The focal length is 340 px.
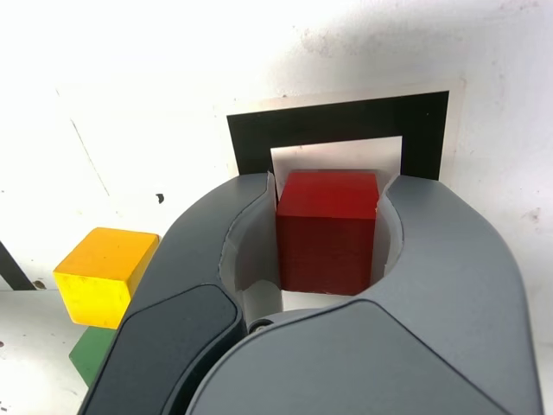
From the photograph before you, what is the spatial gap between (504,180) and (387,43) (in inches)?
3.42

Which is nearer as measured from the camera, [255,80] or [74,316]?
[255,80]

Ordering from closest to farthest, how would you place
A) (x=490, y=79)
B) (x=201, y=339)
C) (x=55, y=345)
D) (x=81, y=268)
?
(x=201, y=339)
(x=490, y=79)
(x=81, y=268)
(x=55, y=345)

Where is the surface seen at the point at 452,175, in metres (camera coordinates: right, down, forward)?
(0.086, -0.016, 0.161)

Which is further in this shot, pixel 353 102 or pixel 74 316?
pixel 74 316

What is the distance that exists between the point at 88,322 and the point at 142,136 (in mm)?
110

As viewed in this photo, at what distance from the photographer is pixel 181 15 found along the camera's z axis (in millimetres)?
137

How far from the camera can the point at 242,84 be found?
0.490 ft

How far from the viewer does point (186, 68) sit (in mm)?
148

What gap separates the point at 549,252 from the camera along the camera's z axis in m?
0.178

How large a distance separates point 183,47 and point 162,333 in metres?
0.122

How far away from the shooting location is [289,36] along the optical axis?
137mm

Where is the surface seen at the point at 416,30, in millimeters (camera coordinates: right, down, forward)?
(56, -69, 131)

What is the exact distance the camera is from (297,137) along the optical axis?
6.30 inches

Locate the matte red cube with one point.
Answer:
(328, 233)

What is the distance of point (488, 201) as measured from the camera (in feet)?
0.545

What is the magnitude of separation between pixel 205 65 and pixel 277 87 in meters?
0.033

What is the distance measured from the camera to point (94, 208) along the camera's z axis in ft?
0.644
